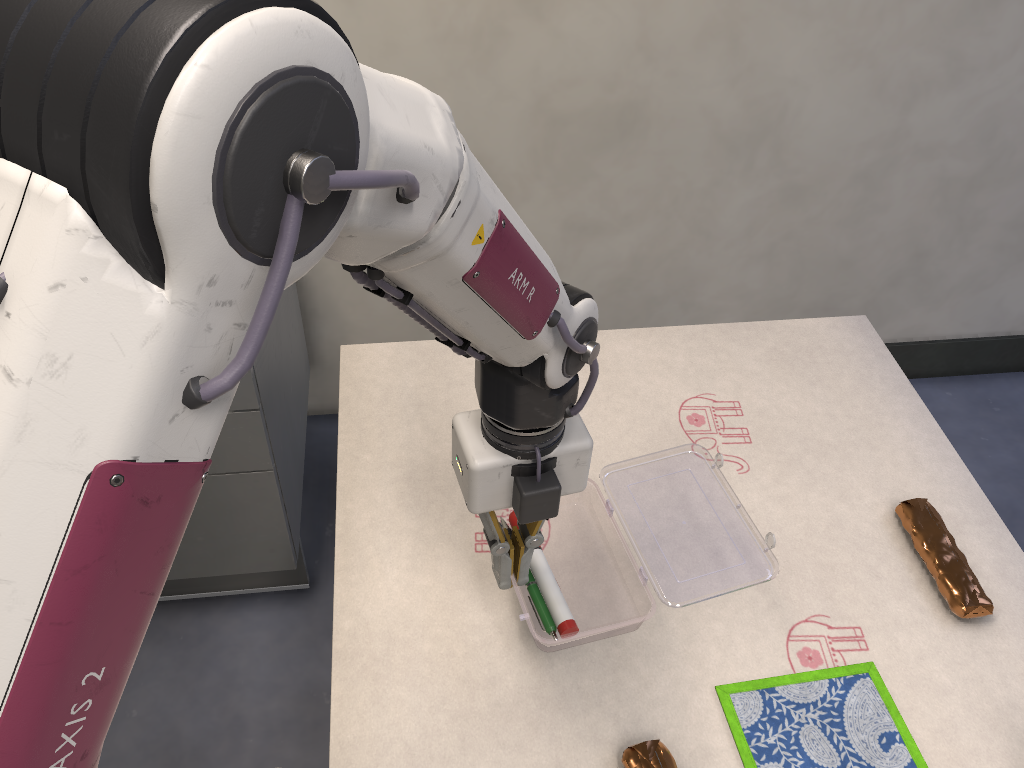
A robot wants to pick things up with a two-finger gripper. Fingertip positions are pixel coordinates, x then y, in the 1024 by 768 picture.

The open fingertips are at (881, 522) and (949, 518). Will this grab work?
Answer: No

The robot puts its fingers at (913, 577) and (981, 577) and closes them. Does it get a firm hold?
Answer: Yes

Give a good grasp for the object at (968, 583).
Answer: [[902, 568], [974, 553]]

